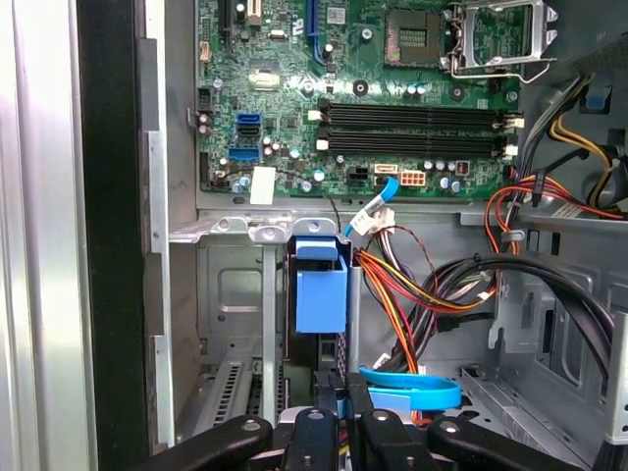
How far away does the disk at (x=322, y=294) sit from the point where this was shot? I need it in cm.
16.1

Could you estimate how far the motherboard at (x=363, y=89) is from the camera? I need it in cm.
29.0

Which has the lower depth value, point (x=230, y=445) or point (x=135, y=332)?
point (x=230, y=445)

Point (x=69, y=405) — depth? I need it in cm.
14.1

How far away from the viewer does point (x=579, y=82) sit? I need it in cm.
28.8

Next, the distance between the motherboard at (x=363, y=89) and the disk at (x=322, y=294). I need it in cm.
19.0

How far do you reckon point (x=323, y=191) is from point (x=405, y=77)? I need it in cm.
10.7

